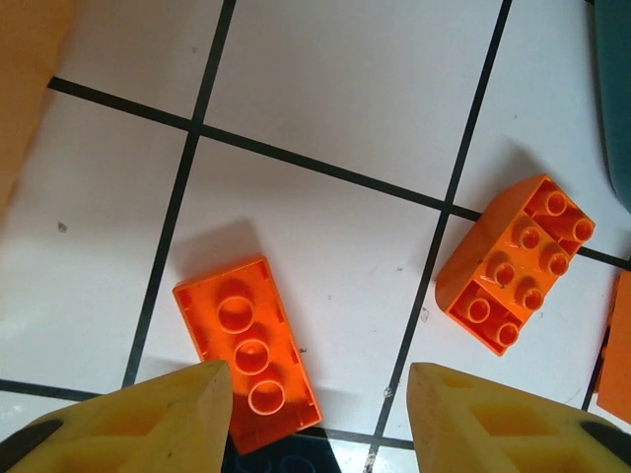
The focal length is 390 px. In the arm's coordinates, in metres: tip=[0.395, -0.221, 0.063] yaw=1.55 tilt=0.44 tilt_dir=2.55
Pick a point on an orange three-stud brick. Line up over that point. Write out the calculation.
Orange three-stud brick: at (248, 349)
Spot straight below the gripper: (286, 325)
Offset right in the picture ≈ -0.014 m
Offset up in the picture ≈ -0.007 m
Picture right, in the arm's axes = (cos(yaw), sin(yaw)) = (cos(1.55), sin(1.55)) = (0.021, 1.000)
Picture up, in the arm's axes = (-sin(yaw), cos(yaw)) = (-1.000, 0.021)
Move = offset right × picture right + offset up × picture up = -0.014 × (0.021, 1.000) + (-0.007) × (-1.000, 0.021) = (0.007, -0.014) m
Target = tip + move = (0.395, -0.221) + (0.007, -0.014) = (0.402, -0.235) m
Distance to move = √(0.007² + (-0.014)²) = 0.016 m
Lined up already (within 0.02 m)? 0.016 < 0.02, so yes
